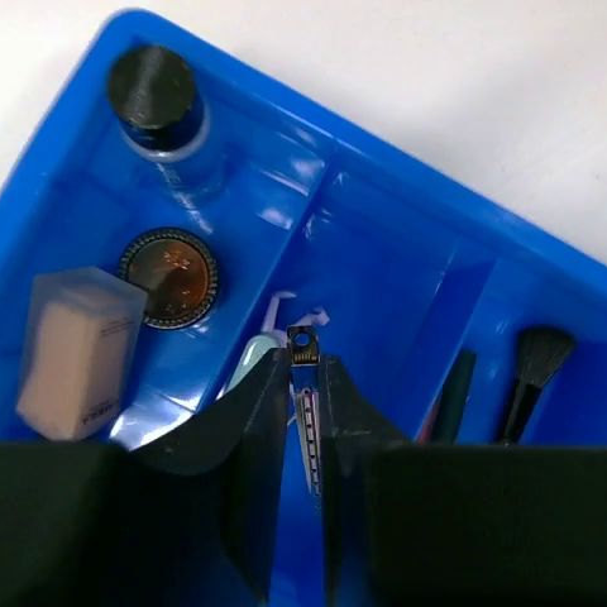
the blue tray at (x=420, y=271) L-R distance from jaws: right by 5.7 centimetres
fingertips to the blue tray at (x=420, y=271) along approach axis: 9.9 centimetres
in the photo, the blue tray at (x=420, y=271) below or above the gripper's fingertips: above
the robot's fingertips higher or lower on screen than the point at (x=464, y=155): lower
